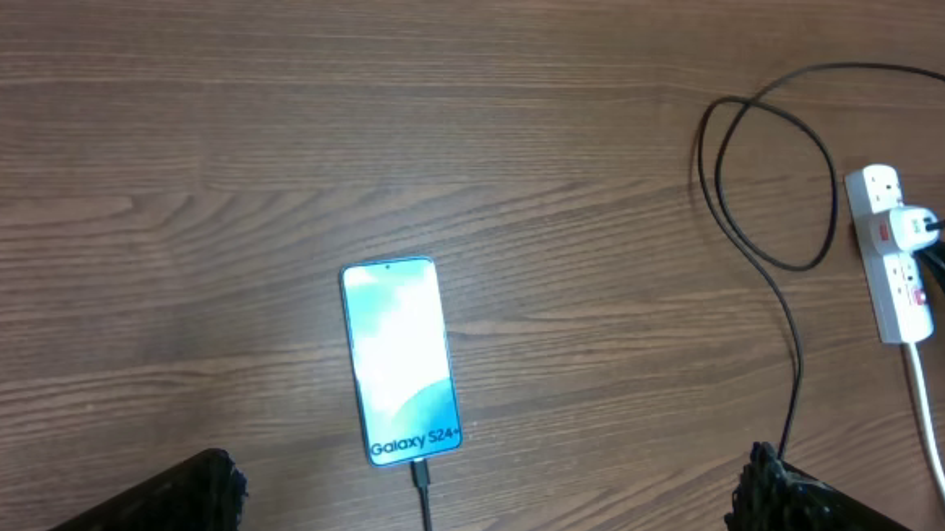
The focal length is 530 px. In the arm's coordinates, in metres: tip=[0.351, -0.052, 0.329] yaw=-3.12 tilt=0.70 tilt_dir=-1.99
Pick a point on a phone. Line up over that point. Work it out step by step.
Phone: at (392, 297)
Going straight down, the gripper lands at: (348, 401)
Gap right in the image ≈ 0.029 m
Gap up in the image ≈ 0.082 m
Image right, in the arm's axes = (cos(yaw), sin(yaw)) = (cos(-3.12), sin(-3.12)) = (-1.000, -0.022)
Image up, in the arm's axes = (-sin(yaw), cos(yaw)) = (0.022, -1.000)
Move = gap right × image right + gap up × image up = 0.029 × (-1.000, -0.022) + 0.082 × (0.022, -1.000) = (-0.027, -0.083) m
New position = tip + move = (0.351, -0.052) + (-0.027, -0.083) = (0.324, -0.135) m
Length of the move = √((-0.027)² + (-0.083)²) = 0.087 m
Already lined up (within 0.02 m)? 0.087 ≥ 0.02, so no
